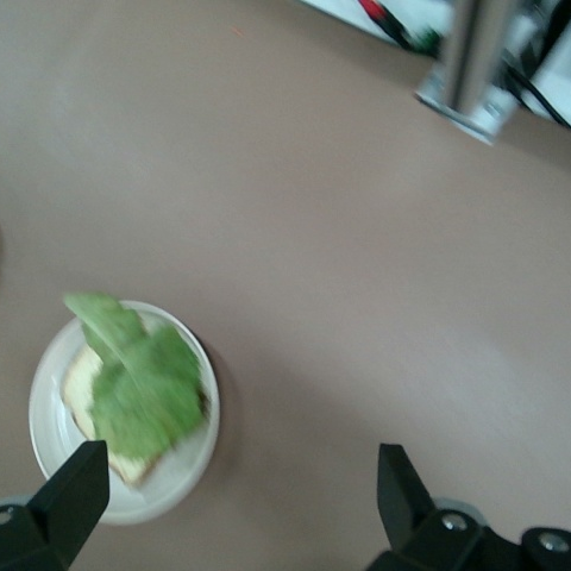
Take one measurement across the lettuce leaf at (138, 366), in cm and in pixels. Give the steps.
Physical span ≈ 13.5 cm
Edge pixels: (126, 309), (159, 455)
Span in the image = √((159 - 126)² + (455 - 309)²) = 150 px
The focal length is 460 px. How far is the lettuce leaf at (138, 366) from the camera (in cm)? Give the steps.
Depth = focal length × physical span / span in the image = 460 × 13.5 / 150 = 41.4 cm
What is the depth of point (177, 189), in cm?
49.0
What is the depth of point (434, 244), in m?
0.41
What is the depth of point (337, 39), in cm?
47.9
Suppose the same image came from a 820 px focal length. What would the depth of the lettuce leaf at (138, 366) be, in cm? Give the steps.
Depth = focal length × physical span / span in the image = 820 × 13.5 / 150 = 73.8 cm
